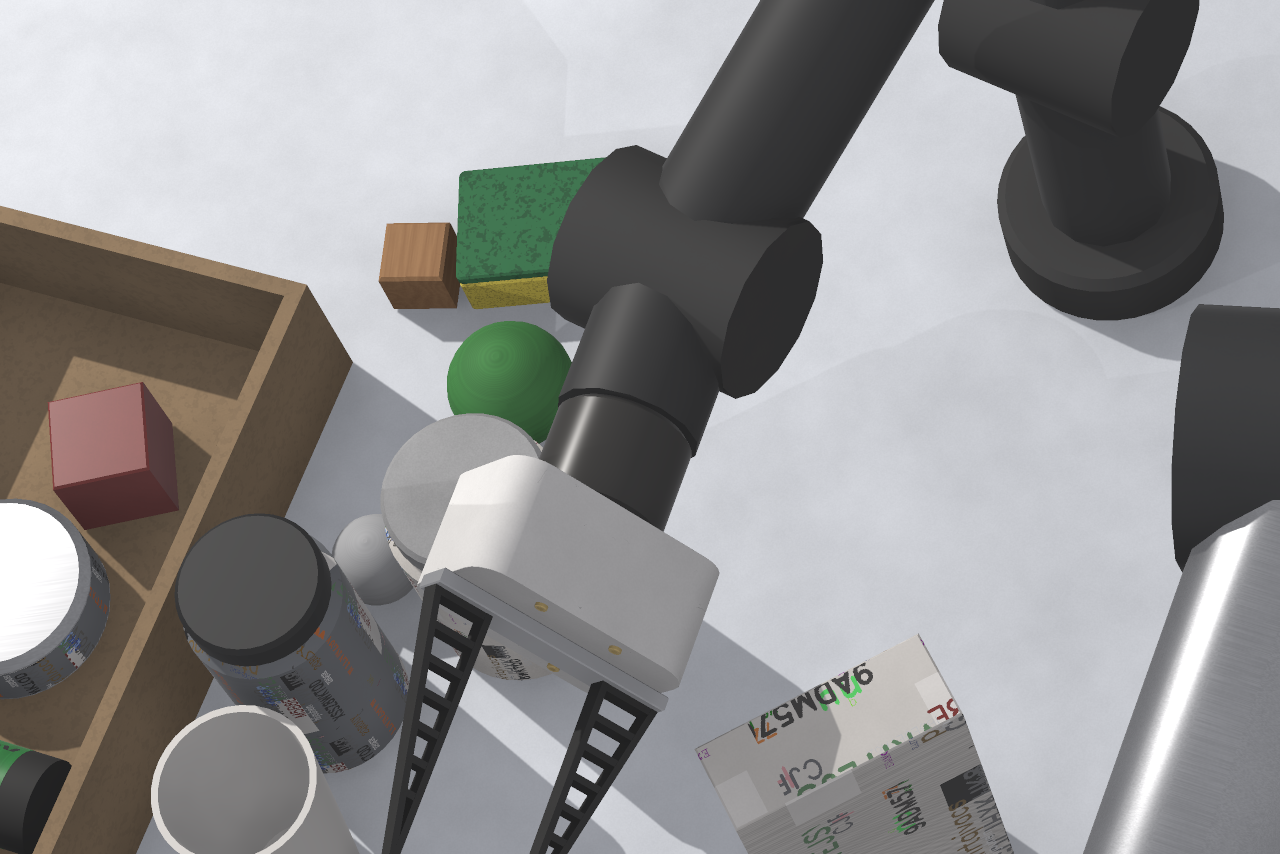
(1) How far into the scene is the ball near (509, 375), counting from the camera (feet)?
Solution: ~5.7 feet
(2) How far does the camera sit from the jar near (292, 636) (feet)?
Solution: ~5.3 feet
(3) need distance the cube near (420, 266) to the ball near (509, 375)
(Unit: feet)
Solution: ~0.3 feet
